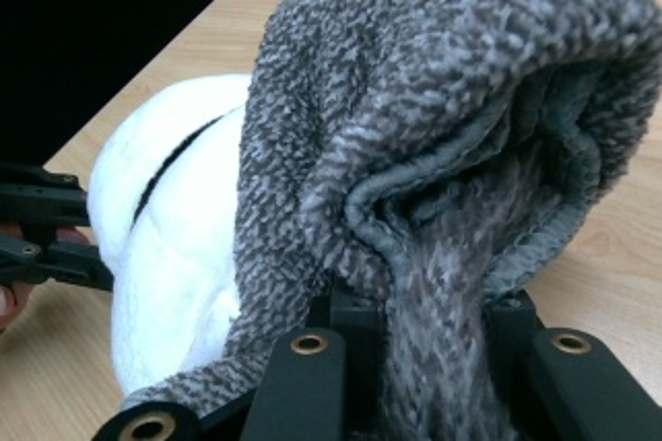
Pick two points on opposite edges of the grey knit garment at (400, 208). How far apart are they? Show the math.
Actual size ≈ 6.6 cm
Endpoints: (241, 155), (550, 259)
Apparent size = √((550 − 241)² + (259 − 155)²) = 326 px
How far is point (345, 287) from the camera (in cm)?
8.5
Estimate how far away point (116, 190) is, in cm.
17.8
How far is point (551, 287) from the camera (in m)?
0.20
